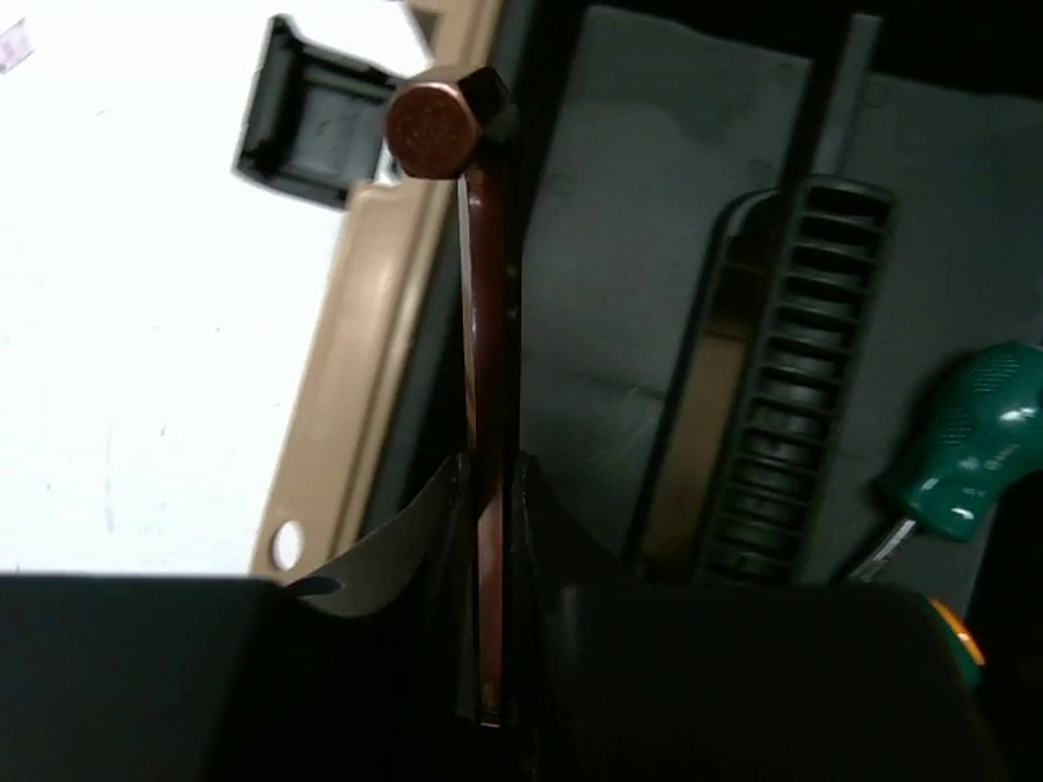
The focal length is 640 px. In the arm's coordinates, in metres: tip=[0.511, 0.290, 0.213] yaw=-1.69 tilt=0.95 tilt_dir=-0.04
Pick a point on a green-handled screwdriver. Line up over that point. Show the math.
Green-handled screwdriver: pixel (970, 440)
Going straight down, the gripper lands at: (494, 471)
Offset right in the image ≈ 0.132 m
Offset up in the image ≈ 0.008 m
Image right, in the arm's axes = (cos(yaw), sin(yaw)) = (cos(-1.69), sin(-1.69)) = (-0.119, -0.993)
Image up, in the arm's axes = (-sin(yaw), cos(yaw)) = (0.993, -0.119)
Move = offset right × image right + offset up × image up = 0.132 × (-0.119, -0.993) + 0.008 × (0.993, -0.119) = (-0.008, -0.132) m
New position = tip + move = (0.511, 0.290) + (-0.008, -0.132) = (0.503, 0.158) m
Distance to move = √((-0.008)² + (-0.132)²) = 0.132 m
Lined up to begin with (within 0.02 m)? 0.132 ≥ 0.02, so no
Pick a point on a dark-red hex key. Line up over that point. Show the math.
Dark-red hex key: pixel (484, 326)
Going straight down, the gripper lands at: (494, 471)
Offset right in the image ≈ 0.004 m
Offset up in the image ≈ 0.028 m
Image right, in the arm's axes = (cos(yaw), sin(yaw)) = (cos(-1.69), sin(-1.69)) = (-0.119, -0.993)
Image up, in the arm's axes = (-sin(yaw), cos(yaw)) = (0.993, -0.119)
Move = offset right × image right + offset up × image up = 0.004 × (-0.119, -0.993) + 0.028 × (0.993, -0.119) = (0.027, -0.007) m
New position = tip + move = (0.511, 0.290) + (0.027, -0.007) = (0.538, 0.283) m
Distance to move = √(0.027² + (-0.007)²) = 0.028 m
Lined up to begin with (within 0.02 m)? 0.028 ≥ 0.02, so no
